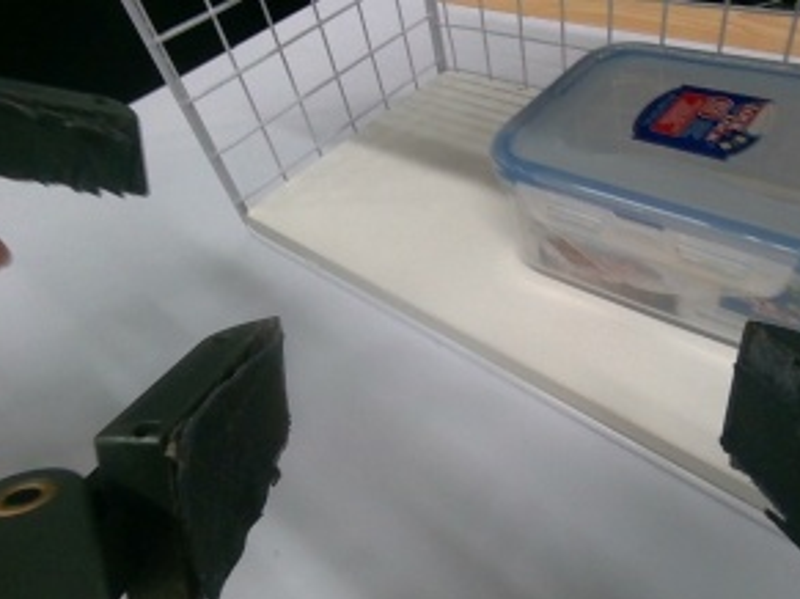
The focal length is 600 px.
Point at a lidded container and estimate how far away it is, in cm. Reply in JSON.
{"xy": [732, 193], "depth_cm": 16.3}
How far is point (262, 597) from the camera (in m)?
0.178
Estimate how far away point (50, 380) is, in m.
0.257
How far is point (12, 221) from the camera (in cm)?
35.3
